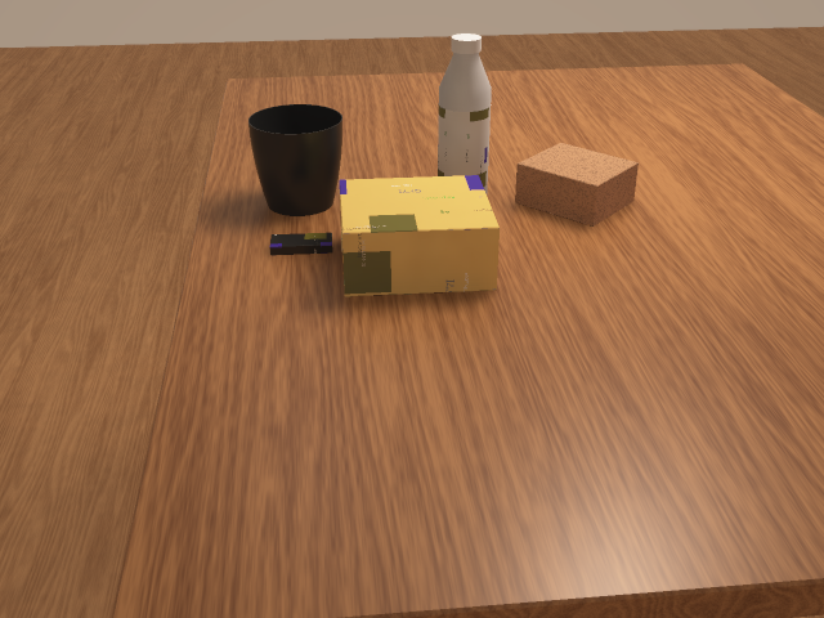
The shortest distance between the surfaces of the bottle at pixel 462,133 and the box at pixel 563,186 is 33 mm.
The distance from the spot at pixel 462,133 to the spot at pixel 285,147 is 181 mm.
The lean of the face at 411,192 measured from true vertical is 90 degrees.
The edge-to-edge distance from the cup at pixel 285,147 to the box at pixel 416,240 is 53 mm.
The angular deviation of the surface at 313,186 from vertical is 10 degrees.
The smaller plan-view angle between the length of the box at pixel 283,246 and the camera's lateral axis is 5 degrees.
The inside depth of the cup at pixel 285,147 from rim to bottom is 88 mm.
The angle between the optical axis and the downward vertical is 60 degrees.
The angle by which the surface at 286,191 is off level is 79 degrees.
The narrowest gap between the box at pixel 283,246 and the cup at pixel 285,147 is 59 mm.
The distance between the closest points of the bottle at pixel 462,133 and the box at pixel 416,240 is 72 mm.
